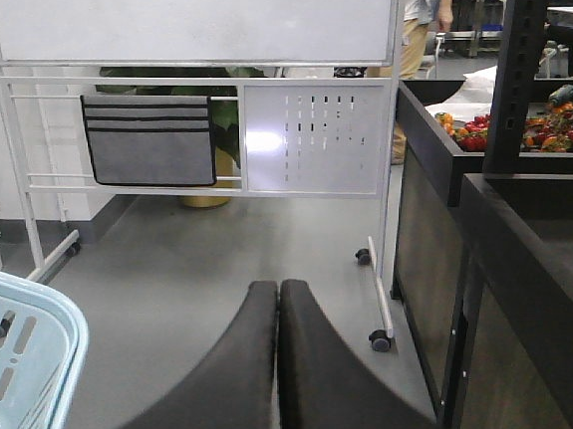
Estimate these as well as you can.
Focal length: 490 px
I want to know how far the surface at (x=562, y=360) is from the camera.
Somewhere near 52 centimeters.
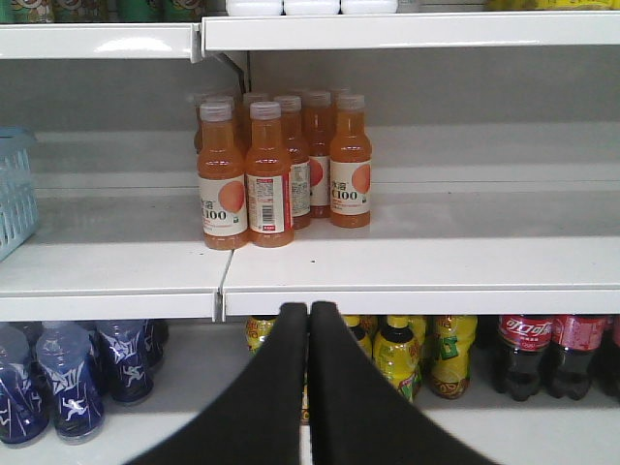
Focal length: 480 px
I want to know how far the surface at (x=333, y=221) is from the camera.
Somewhere near 75 centimeters.
